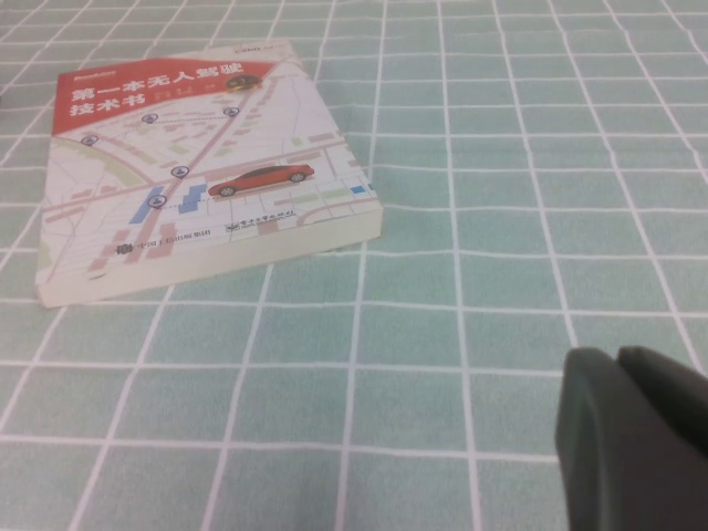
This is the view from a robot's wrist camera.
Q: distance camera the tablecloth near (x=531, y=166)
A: 15.5 in
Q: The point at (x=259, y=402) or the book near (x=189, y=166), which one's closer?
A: The point at (x=259, y=402)
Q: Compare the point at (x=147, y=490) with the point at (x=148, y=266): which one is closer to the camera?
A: The point at (x=147, y=490)
